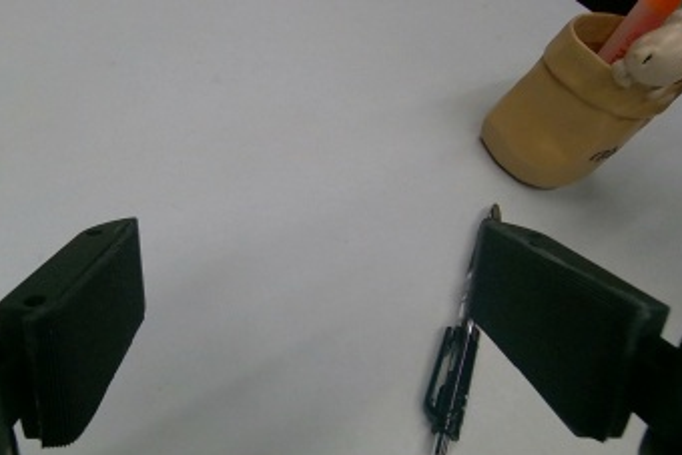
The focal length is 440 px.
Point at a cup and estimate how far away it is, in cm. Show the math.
Pixel: (572, 115)
Edges: (536, 62), (612, 153)
Size in pixels = sqrt((612 - 536)**2 + (153 - 62)**2) = 119 px
Actual size ~ 6.7 cm
Distance = focal length * actual size / size in pixels = 440 * 6.7 / 119 = 24.8 cm
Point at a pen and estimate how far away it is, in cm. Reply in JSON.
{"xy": [456, 385], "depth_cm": 18.1}
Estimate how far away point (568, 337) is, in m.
0.078
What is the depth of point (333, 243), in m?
0.219
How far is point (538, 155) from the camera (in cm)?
25.3
